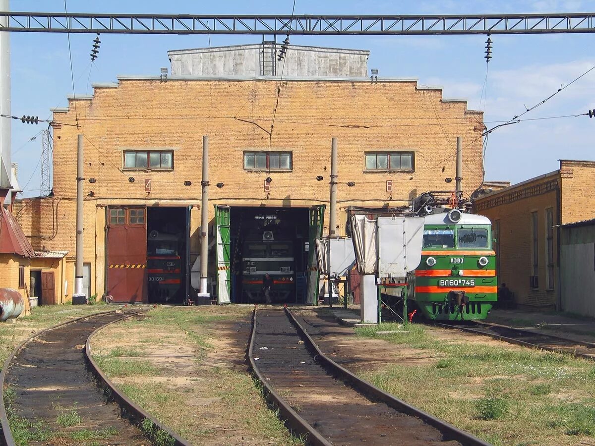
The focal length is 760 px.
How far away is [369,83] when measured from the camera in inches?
1470

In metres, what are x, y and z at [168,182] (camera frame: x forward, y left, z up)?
(36.78, 6.23, 1.98)

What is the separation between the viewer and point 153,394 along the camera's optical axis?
9914 millimetres

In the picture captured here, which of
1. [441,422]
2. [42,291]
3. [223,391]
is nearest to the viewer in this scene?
[441,422]

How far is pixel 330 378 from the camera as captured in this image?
11.7 metres

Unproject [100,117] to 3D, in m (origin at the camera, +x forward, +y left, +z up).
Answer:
(36.78, 9.52, 5.10)

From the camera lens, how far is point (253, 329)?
19609mm

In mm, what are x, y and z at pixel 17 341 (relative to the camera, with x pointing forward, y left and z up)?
(16891, 6223, -2640)

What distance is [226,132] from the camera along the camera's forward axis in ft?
121

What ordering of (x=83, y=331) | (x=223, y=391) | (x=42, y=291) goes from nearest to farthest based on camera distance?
(x=223, y=391), (x=83, y=331), (x=42, y=291)

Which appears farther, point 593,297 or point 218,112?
point 218,112

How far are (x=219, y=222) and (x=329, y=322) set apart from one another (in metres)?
12.8

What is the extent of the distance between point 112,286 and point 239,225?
22.9ft

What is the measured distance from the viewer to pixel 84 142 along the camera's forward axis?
36.4m

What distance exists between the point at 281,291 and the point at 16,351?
71.9ft

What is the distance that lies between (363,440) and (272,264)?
28.1 metres

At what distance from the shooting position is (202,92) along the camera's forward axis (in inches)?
1460

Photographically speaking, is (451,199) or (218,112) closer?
(451,199)

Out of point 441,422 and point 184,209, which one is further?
point 184,209

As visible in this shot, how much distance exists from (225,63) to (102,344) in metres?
37.6

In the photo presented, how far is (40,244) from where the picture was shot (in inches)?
1427

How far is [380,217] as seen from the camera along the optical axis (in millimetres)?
19453

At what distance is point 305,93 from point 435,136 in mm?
6672
